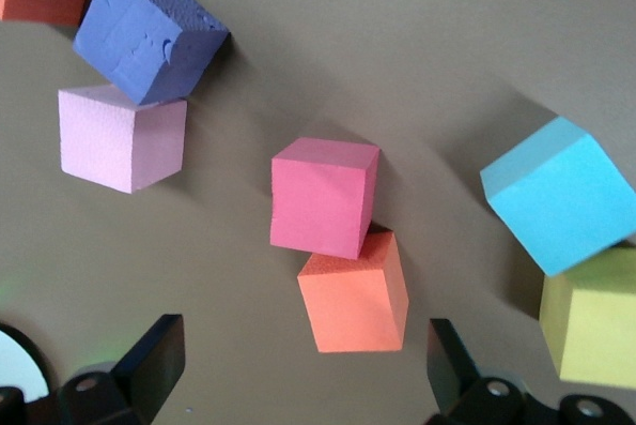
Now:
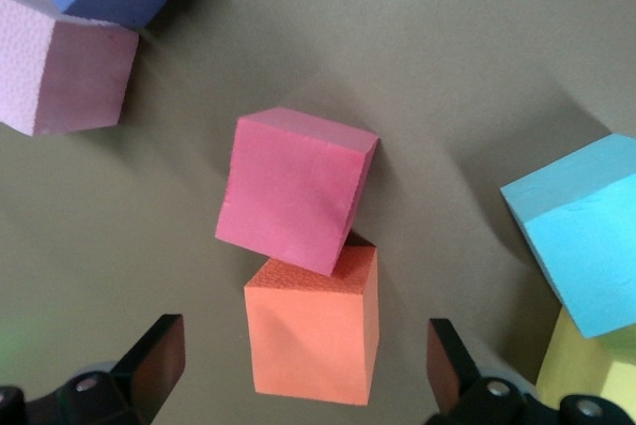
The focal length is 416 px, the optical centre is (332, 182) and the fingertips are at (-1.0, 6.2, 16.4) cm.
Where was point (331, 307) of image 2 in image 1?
[362, 282]
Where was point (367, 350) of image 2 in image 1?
[395, 310]
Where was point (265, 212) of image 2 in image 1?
[302, 221]
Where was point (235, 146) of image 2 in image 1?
[273, 178]
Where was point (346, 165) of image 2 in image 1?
[354, 179]
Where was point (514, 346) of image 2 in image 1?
[517, 290]
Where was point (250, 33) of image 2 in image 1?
[268, 85]
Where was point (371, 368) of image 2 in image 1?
[402, 322]
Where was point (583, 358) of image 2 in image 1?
[559, 291]
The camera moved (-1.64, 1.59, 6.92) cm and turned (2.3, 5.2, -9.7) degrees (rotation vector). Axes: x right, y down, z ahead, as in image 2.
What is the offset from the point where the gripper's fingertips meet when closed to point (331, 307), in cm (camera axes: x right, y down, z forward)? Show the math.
Same point in image 1: (362, 282)
Lens distortion: small
Corrected for the turn = (362, 282) rotated by (-2.3, -5.2, 9.7) degrees = (306, 300)
Shift in x = 306 - 331 = -25 px
Pixels from centre = 306 - 332 = -26 px
Depth = (focal length * move right - pixels from centre * move ahead) / shift = (416 * (-1.64) - (-26) * 6.92) / (-25) = (-682.24 - (-179.92)) / (-25) = -502.32 / (-25) = 20.1 cm
Right of the camera = (x - centre x) * depth / focal length = (331 - 332) * 20.1 / 416 = 0.0 cm
Down from the camera = (y - centre y) * depth / focal length = (307 - 182) * 20.1 / 416 = 6.0 cm
Offset = (right, down, depth) - fingertips = (0.0, 6.0, 20.1) - (-1.0, 6.2, 16.4) = (1.0, -0.2, 3.7) cm
Between the fingers? no
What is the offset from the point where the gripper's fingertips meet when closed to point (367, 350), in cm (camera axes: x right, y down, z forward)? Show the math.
Same point in image 1: (395, 310)
Lens distortion: small
Corrected for the turn = (395, 310) rotated by (-2.3, -5.2, 9.7) degrees = (334, 333)
Shift in x = 334 - 367 = -33 px
Pixels from centre = 334 - 332 = 2 px
Depth = (focal length * move right - pixels from centre * move ahead) / shift = (416 * (-1.64) - 2 * 6.92) / (-33) = (-682.24 - 13.84) / (-33) = -696.08 / (-33) = 21.1 cm
Right of the camera = (x - centre x) * depth / focal length = (367 - 332) * 21.1 / 416 = 1.8 cm
Down from the camera = (y - centre y) * depth / focal length = (350 - 182) * 21.1 / 416 = 8.5 cm
Offset = (right, down, depth) - fingertips = (1.8, 8.5, 21.1) - (-1.0, 6.2, 16.4) = (2.8, 2.3, 4.7) cm
Between the fingers? no
